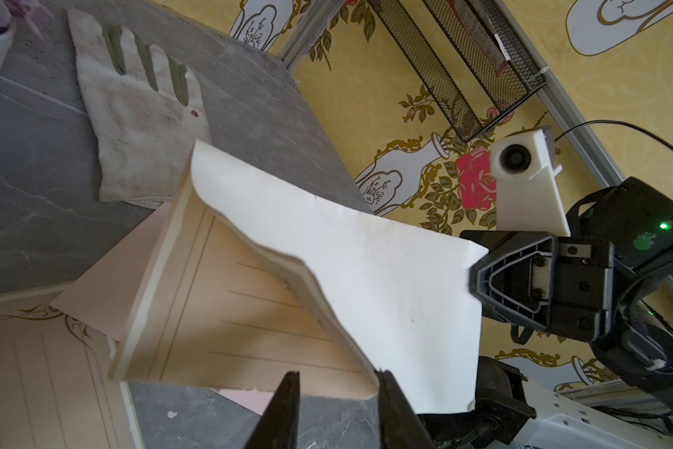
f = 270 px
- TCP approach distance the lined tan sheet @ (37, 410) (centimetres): 4.0
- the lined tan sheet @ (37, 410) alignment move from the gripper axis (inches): left 7.3, down 3.1
